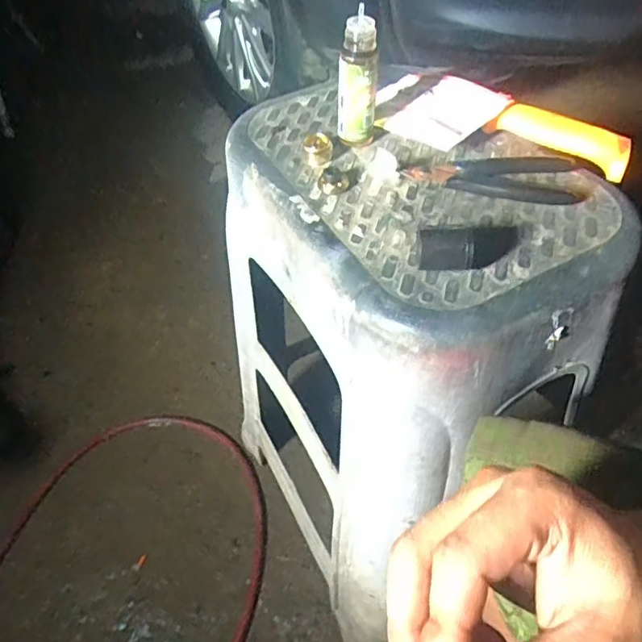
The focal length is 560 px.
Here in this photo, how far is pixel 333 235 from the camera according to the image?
402 mm

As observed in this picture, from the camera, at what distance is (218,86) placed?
58.52 inches

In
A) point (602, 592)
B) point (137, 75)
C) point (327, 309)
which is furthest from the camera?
point (137, 75)

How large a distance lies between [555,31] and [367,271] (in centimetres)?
69.0

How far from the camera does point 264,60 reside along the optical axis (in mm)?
1228

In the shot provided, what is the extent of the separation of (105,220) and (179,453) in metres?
0.656

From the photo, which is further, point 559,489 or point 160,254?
point 160,254

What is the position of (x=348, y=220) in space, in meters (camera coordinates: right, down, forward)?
(0.020, -0.074, 0.413)

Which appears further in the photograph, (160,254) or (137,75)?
(137,75)

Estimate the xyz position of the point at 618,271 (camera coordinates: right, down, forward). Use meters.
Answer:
(0.201, -0.034, 0.380)

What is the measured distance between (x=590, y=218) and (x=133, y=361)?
2.886 ft

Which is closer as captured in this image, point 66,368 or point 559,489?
point 559,489

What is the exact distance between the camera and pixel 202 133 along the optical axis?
1541 mm

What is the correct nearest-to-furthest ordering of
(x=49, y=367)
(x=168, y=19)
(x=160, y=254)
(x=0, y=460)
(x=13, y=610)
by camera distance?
(x=13, y=610) → (x=0, y=460) → (x=49, y=367) → (x=160, y=254) → (x=168, y=19)

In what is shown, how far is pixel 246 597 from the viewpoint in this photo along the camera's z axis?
798 mm

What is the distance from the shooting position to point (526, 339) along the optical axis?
0.373 meters

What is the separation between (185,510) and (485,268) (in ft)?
2.285

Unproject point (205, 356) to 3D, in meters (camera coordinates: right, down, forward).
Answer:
(-0.217, 0.067, 1.051)

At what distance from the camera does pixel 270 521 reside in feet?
2.839

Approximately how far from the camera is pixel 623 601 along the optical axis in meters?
0.193

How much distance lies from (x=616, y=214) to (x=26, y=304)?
107.1 centimetres

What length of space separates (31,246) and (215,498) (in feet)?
2.265

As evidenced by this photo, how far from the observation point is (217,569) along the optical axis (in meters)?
0.828
